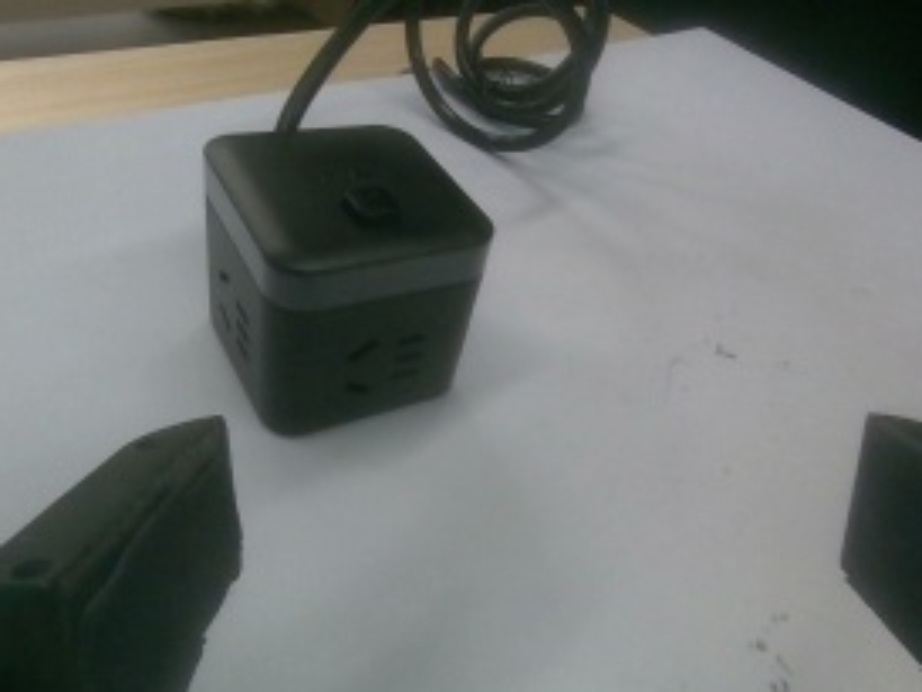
Input: Please check if the black cube-shaped power socket's width goes beyond 5.6cm.
Output: yes
